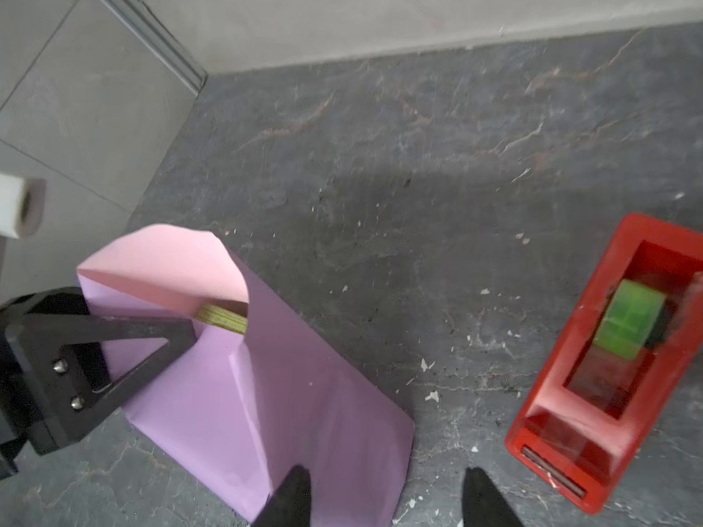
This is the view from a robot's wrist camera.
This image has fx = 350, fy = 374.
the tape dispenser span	14 cm
